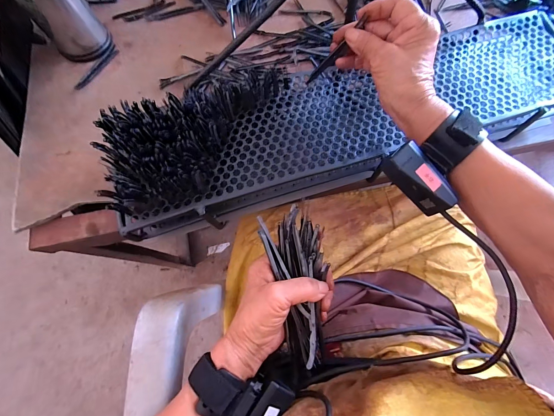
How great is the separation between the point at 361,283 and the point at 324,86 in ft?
0.882

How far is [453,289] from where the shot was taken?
36.8cm

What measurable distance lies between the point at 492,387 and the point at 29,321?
3.633 ft

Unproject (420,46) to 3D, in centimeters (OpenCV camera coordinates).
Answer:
(12.8, -14.2, 23.0)

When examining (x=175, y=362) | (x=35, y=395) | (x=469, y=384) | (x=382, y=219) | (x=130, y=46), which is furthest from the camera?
(x=35, y=395)

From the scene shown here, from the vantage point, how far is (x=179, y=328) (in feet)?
0.977

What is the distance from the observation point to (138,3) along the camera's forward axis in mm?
505

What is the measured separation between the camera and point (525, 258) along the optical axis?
0.219 m

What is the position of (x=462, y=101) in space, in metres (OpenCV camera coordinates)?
(0.234, -0.134, 0.327)

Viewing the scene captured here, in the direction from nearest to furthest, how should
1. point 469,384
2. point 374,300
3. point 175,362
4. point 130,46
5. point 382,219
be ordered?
point 469,384 < point 175,362 < point 374,300 < point 382,219 < point 130,46

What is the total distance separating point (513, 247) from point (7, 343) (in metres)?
1.200

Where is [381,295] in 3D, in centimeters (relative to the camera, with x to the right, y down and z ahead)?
(14.3, 11.8, 37.1)

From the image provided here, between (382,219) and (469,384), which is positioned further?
(382,219)

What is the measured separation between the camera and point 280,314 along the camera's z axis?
0.808 ft

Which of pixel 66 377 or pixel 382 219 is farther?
pixel 66 377

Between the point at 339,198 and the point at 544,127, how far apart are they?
0.332 metres

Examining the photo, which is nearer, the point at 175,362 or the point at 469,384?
the point at 469,384

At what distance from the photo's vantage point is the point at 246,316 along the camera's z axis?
10.05 inches

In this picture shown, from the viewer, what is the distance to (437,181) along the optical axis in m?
0.232

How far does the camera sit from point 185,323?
30.9 centimetres

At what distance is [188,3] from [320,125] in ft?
1.265

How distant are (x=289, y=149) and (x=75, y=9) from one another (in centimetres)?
39.2

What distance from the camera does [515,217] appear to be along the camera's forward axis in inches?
8.52
